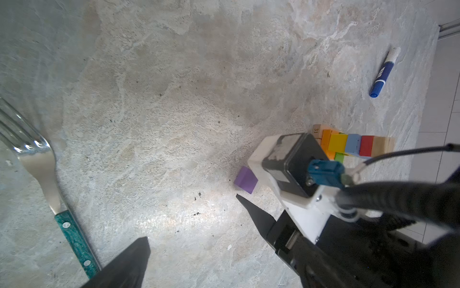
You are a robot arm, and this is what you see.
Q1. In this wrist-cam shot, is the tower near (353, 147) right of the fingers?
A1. Yes

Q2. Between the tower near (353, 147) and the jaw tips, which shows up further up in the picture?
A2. The tower near (353, 147)

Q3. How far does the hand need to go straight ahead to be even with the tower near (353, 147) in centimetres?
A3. 16.9

